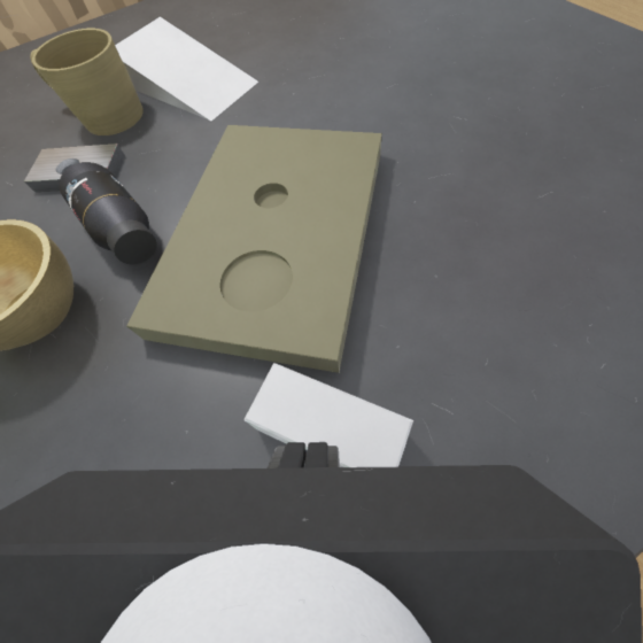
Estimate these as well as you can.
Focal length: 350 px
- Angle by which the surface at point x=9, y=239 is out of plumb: 8 degrees
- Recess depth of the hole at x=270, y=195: 8 mm
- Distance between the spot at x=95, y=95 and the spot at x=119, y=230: 179 mm
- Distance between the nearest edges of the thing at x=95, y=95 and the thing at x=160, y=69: 11 mm
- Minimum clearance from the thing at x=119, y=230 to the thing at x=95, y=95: 94 mm
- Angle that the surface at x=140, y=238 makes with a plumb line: 0 degrees
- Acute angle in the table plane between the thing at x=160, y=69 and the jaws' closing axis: 35 degrees
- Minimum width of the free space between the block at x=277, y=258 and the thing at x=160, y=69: 52 mm
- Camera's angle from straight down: 28 degrees
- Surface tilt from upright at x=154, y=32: 75 degrees
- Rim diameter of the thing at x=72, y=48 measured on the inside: 67 mm
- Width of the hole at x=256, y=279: 50 mm
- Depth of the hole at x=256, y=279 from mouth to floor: 4 mm
